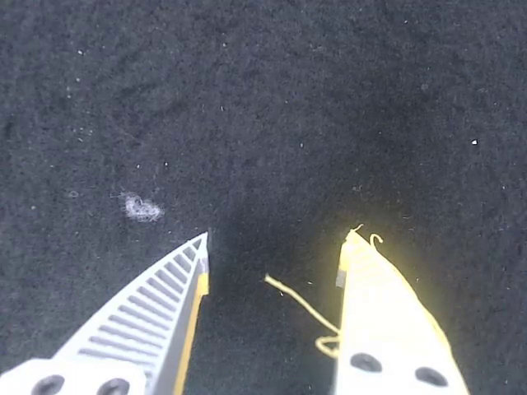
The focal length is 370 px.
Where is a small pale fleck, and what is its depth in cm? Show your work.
Location: (141, 207)
Opposite edges: (120, 200), (158, 217)
Apparent span = √((158 - 120)² + (217 - 200)²) = 42 px
True span ≈ 1.6 cm
Distance = focal length × true span / apparent span = 370 × 1.6 / 42 = 14.1 cm
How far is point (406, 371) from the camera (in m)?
0.072
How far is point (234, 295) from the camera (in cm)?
14.7
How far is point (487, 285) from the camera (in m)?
0.161
